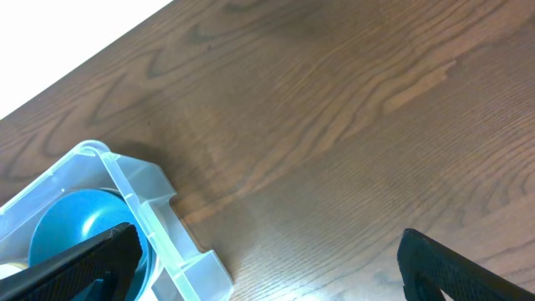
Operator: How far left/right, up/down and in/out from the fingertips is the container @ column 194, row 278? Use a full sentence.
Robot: Go 8.4 cm to the left, 20.0 cm down and 15.4 cm forward.
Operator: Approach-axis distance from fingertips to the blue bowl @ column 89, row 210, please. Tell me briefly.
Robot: It's 24.6 cm.
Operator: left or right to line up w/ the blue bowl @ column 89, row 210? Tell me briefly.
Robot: Looks like left.
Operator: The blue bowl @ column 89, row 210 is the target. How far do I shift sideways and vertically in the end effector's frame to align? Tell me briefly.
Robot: It's 25.7 cm to the left and 17.2 cm down.
